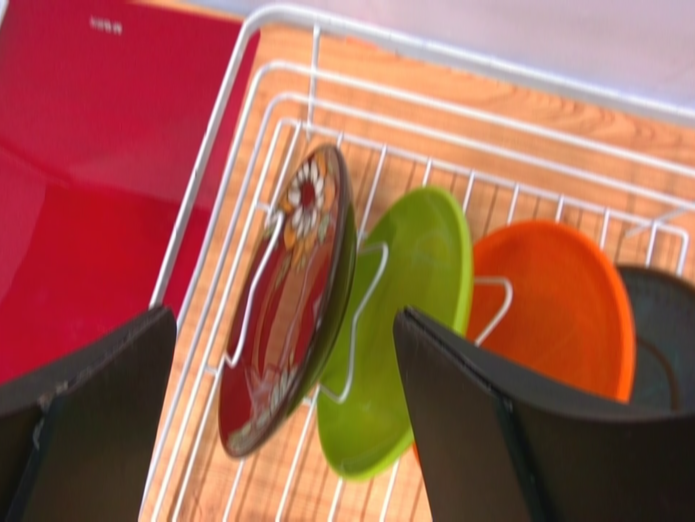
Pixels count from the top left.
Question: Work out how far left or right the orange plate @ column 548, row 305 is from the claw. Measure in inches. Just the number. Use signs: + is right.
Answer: 4.8

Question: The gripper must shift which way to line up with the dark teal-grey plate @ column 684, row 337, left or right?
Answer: right

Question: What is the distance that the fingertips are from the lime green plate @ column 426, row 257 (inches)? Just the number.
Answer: 3.5

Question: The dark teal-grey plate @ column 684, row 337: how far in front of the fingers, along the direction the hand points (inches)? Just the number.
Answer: 0.9

